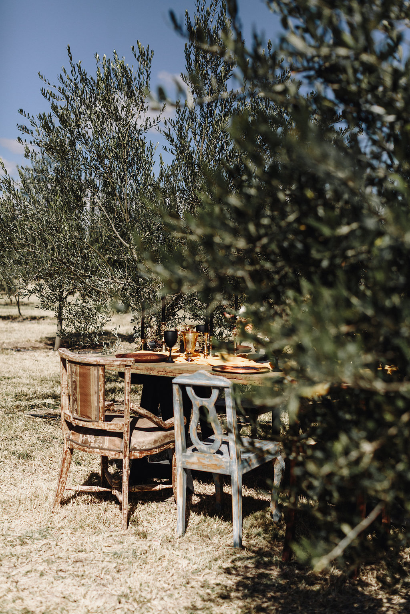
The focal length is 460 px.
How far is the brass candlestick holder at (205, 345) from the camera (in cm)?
553.1
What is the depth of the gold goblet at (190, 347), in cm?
522.3
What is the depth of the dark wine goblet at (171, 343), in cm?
510.5
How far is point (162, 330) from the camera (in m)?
5.650
